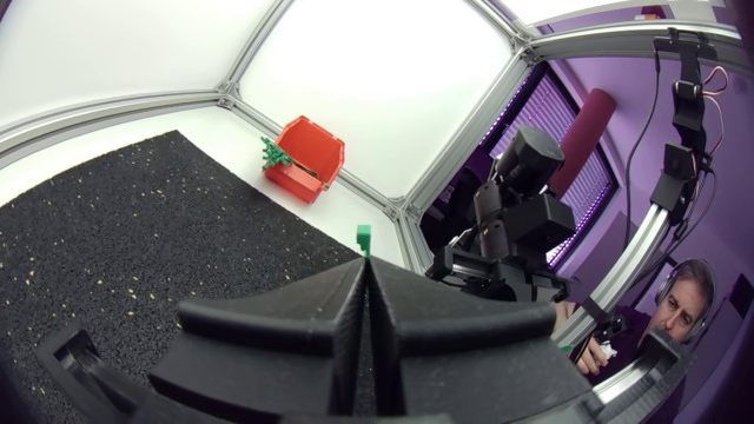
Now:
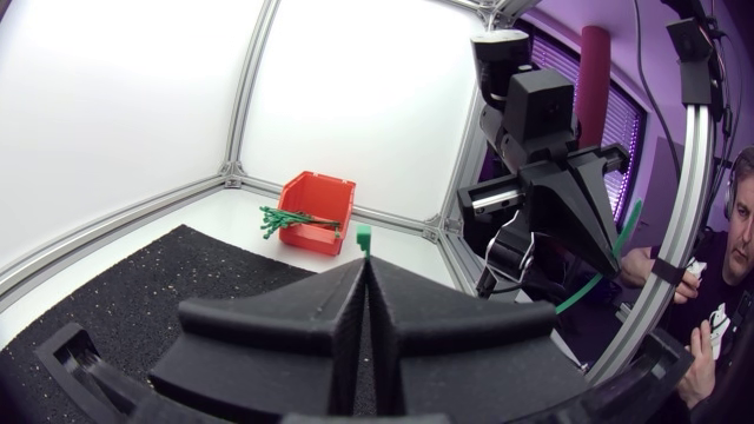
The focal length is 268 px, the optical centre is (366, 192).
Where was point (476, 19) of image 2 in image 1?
[507, 44]
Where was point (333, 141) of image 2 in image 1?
[336, 97]
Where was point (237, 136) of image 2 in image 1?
[246, 59]
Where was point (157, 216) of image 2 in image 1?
[150, 114]
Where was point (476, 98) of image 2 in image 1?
[477, 110]
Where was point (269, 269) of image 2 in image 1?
[253, 197]
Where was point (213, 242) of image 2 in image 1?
[204, 156]
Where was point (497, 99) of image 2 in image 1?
moved
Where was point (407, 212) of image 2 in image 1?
[377, 185]
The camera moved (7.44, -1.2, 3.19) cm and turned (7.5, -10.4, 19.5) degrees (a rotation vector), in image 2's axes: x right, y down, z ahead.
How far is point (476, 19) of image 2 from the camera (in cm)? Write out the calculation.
Match in image 1: (507, 44)
Lens distortion: too large to triangulate
Depth by eye ~ 67.5 cm
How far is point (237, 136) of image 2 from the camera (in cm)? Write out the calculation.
Match in image 1: (246, 59)
Lens distortion: too large to triangulate
Depth by eye ~ 77.2 cm
